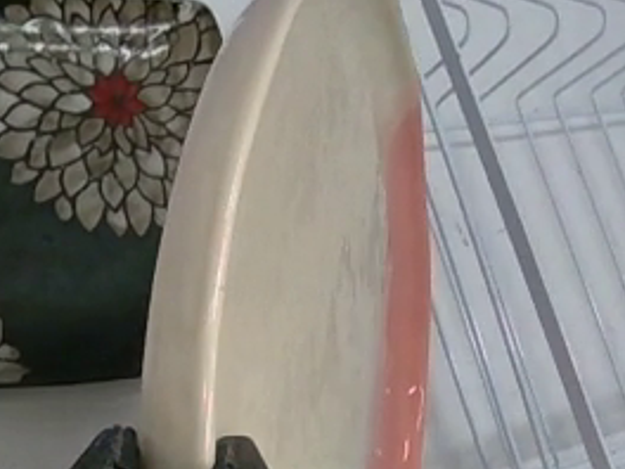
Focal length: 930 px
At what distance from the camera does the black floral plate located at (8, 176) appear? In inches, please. 16.8 inches
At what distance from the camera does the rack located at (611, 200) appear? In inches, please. 23.9 inches
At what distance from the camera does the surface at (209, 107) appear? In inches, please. 5.7 inches
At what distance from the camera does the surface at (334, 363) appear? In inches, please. 9.6 inches
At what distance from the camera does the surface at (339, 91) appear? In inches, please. 9.8 inches
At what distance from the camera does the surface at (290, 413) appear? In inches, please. 8.0 inches
